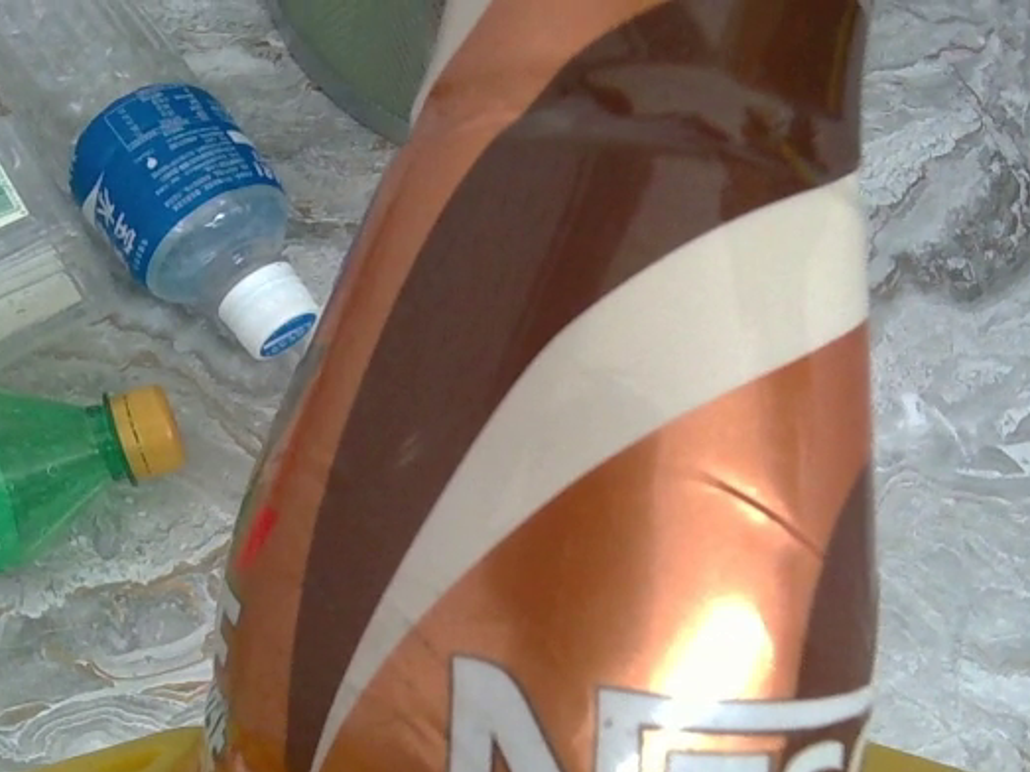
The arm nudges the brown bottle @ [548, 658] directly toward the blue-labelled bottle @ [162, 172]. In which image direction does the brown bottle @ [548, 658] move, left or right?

left

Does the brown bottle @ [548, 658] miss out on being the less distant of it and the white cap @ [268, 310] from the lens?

no

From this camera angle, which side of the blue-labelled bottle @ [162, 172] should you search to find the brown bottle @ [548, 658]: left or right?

right

